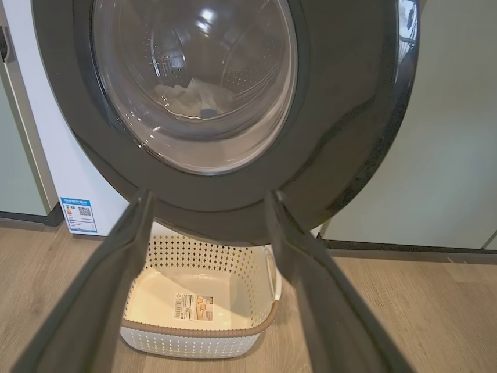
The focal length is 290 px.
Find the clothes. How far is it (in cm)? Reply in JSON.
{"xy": [195, 99], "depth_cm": 49.5}
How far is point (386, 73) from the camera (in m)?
0.211
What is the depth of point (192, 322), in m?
0.562
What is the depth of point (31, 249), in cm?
70.5
